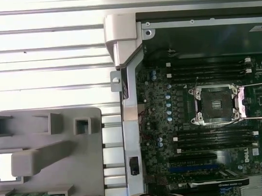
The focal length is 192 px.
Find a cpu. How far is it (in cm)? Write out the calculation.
Pixel: (4, 167)
Opposite edges: (4, 154), (6, 181)
Span in pixels = sqrt((6 - 4)^2 + (181 - 154)^2) = 27 px
Real span ≈ 5.0 cm
Depth = focal length * real span / span in pixels = 192 * 5.0 / 27 = 35.6 cm
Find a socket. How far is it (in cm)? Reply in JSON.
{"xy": [216, 104], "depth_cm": 35.8}
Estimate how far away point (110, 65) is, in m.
0.380
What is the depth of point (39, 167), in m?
0.239
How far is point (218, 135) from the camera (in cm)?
35.7
